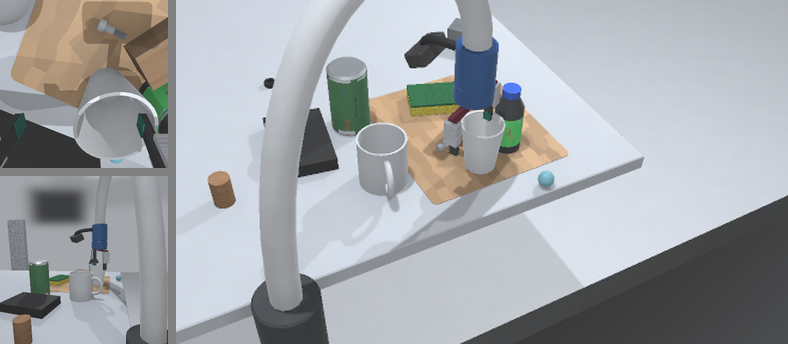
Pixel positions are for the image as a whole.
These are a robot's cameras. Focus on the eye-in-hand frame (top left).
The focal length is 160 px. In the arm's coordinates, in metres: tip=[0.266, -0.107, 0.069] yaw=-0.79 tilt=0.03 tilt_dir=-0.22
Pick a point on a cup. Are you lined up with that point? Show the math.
Cup: at (111, 117)
Spot straight below the gripper: (83, 105)
Gap right in the image: about 0.031 m
Gap up in the image: about -0.030 m
Image right, in the arm's axes = (cos(yaw), sin(yaw)) = (cos(-0.79), sin(-0.79)) = (0.704, -0.710)
Image up, in the arm's axes = (-sin(yaw), cos(yaw)) = (0.710, 0.704)
Move = gap right * image right + gap up * image up = 0.031 * (0.704, -0.710) + (-0.030) * (0.710, 0.704) = (0.001, -0.043) m
Target = tip + move = (0.266, -0.107) + (0.001, -0.043) = (0.267, -0.150) m
Length of the move = sqrt(0.001^2 + (-0.043)^2) = 0.043 m
Lined up (within 0.02 m)? 0.043 >= 0.02, so no
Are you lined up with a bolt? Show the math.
Bolt: at (110, 29)
Spot straight below the gripper: (83, 105)
Gap right in the image: about 0.027 m
Gap up in the image: about 0.066 m
Image right, in the arm's axes = (cos(yaw), sin(yaw)) = (cos(-0.79), sin(-0.79)) = (0.704, -0.710)
Image up, in the arm's axes = (-sin(yaw), cos(yaw)) = (0.710, 0.704)
Move = gap right * image right + gap up * image up = 0.027 * (0.704, -0.710) + 0.066 * (0.710, 0.704) = (0.066, 0.027) m
Target = tip + move = (0.266, -0.107) + (0.066, 0.027) = (0.332, -0.080) m
Length of the move = sqrt(0.066^2 + 0.027^2) = 0.071 m
Lined up (within 0.02 m)? 0.071 >= 0.02, so no
